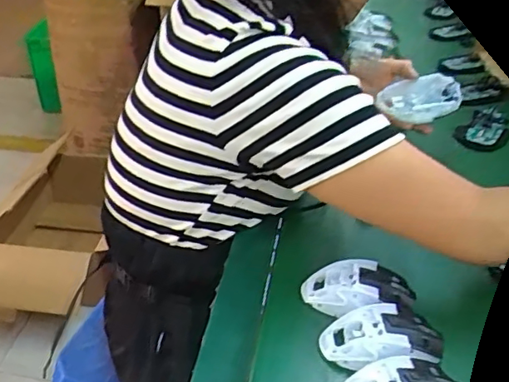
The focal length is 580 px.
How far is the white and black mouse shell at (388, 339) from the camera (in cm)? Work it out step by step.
Edge pixels: (318, 347), (439, 333)
Real span ≈ 11.8 cm
Span in pixels = √((439 - 318)² + (347 - 333)²) = 122 px
Distance = focal length × real span / span in pixels = 580 × 11.8 / 122 = 56.1 cm
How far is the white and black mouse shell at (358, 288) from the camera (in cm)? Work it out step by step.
Edge pixels: (300, 297), (405, 280)
Real span ≈ 11.2 cm
Span in pixels = √((405 - 300)² + (297 - 280)²) = 106 px
Distance = focal length × real span / span in pixels = 580 × 11.2 / 106 = 61.3 cm
